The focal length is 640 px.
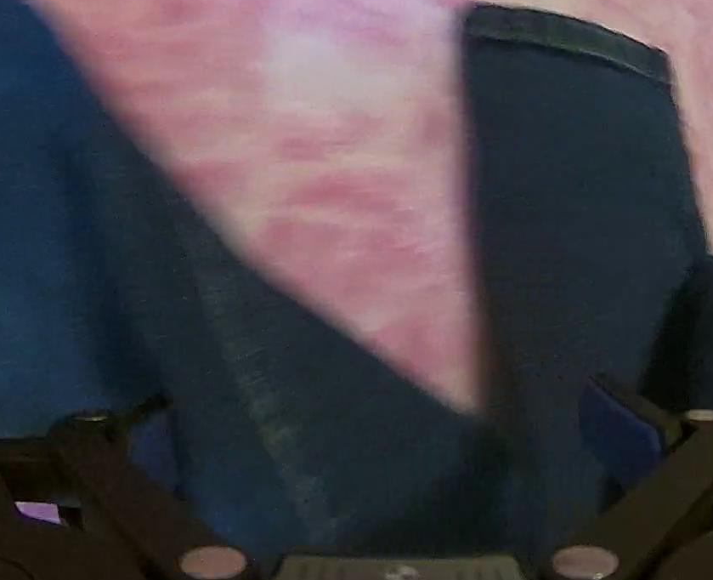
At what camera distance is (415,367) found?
20.7 centimetres

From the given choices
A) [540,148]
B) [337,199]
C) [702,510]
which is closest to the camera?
[702,510]

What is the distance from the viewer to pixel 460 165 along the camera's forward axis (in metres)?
0.227

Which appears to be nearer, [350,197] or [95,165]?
[95,165]

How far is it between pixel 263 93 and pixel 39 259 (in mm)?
92

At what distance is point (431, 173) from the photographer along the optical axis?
22.3 cm

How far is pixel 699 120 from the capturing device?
292 millimetres

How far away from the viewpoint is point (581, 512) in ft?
0.664

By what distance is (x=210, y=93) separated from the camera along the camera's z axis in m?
0.196

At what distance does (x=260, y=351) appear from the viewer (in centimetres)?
17.8

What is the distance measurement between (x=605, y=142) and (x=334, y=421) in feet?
0.542

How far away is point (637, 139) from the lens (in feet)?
0.846

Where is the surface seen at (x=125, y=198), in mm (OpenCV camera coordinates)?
(-66, -25, 172)

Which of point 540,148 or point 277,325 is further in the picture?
point 540,148

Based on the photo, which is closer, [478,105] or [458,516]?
[458,516]

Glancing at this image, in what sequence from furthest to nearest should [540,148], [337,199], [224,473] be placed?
[540,148], [337,199], [224,473]

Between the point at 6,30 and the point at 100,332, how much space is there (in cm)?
9.9

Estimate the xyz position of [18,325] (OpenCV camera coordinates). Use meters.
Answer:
(-0.091, 0.011, 0.154)

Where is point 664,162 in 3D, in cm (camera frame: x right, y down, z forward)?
(14.1, -5.6, 26.2)

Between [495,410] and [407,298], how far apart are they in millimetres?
49

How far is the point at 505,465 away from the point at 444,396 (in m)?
0.031

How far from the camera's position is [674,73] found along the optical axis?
289 mm
